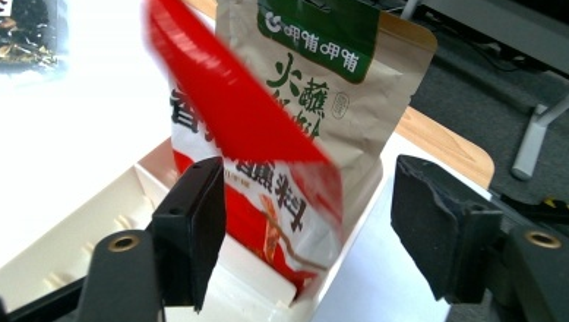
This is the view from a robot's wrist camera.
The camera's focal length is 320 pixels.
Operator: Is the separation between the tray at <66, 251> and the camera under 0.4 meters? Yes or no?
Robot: Yes
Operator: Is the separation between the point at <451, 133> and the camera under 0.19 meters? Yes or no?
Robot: No
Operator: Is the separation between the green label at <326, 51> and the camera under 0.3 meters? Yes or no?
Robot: Yes
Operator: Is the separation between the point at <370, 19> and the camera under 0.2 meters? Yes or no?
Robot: Yes
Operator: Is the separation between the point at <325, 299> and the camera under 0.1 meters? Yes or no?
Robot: No
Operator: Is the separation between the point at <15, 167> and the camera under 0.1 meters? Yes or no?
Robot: No
